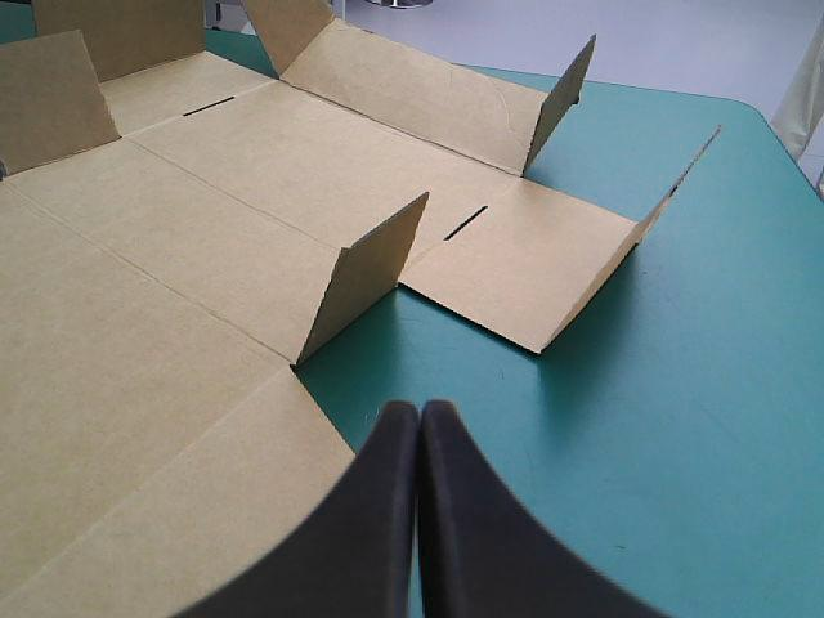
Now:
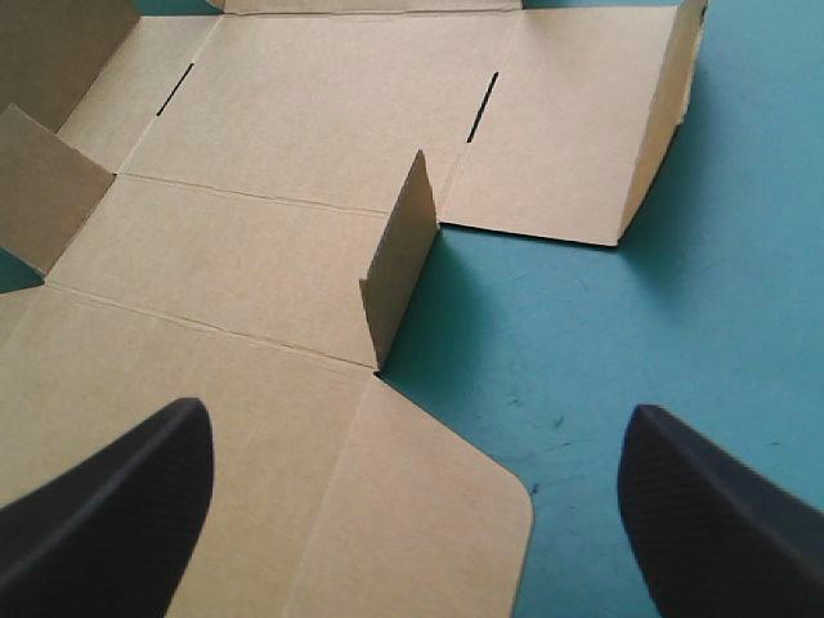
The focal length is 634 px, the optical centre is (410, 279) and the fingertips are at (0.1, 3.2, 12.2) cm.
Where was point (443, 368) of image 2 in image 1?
[354, 387]
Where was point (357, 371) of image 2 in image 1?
[274, 358]
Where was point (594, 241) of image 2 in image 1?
[522, 344]
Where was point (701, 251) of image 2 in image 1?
[605, 385]
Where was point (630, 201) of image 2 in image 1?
[558, 328]
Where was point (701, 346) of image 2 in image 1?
[581, 452]
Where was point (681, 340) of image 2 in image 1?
[567, 441]
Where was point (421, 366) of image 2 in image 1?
[335, 377]
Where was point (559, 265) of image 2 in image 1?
[486, 351]
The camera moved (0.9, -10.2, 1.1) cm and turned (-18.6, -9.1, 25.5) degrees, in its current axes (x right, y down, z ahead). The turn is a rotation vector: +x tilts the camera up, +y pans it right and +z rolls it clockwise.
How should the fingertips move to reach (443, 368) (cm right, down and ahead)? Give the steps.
Same point in image 1: (354, 387)
Lens distortion: small
With the camera's turn undone = (354, 387) rotated by (18.6, 9.1, -25.5) degrees = (459, 177)
Shift in y = 177 - 368 = -191 px
Pixels from centre = 177 - 279 = -102 px
Depth = (focal length * move down - pixels from centre * move ahead) / shift = (634 * (-10.2) - (-102) * 1.1) / (-191) = (-6466.8 - (-112.2)) / (-191) = -6354.6 / (-191) = 33.3 cm
Right of the camera = (x - centre x) * depth / focal length = (443 - 410) * 33.3 / 634 = 1.7 cm
Down from the camera = (y - centre y) * depth / focal length = (368 - 279) * 33.3 / 634 = 4.7 cm
From the fingertips = (right, down, depth) - fingertips = (1.7, 4.7, 33.3) - (0.1, 3.2, 12.2) = (1.6, 1.5, 21.1) cm
Between the fingers? no
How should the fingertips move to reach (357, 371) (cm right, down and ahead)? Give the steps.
Same point in image 1: (274, 358)
Lens distortion: small
With the camera's turn undone = (274, 358) rotated by (18.6, 9.1, -25.5) degrees = (375, 185)
Shift in y = 185 - 371 = -186 px
Pixels from centre = 185 - 279 = -94 px
Depth = (focal length * move down - pixels from centre * move ahead) / shift = (634 * (-10.2) - (-94) * 1.1) / (-186) = (-6466.8 - (-103.4)) / (-186) = -6363.4 / (-186) = 34.2 cm
Right of the camera = (x - centre x) * depth / focal length = (357 - 410) * 34.2 / 634 = -2.9 cm
Down from the camera = (y - centre y) * depth / focal length = (371 - 279) * 34.2 / 634 = 5.0 cm
From the fingertips = (right, down, depth) - fingertips = (-2.9, 5.0, 34.2) - (0.1, 3.2, 12.2) = (-3.0, 1.8, 22.0) cm
Between the fingers? no
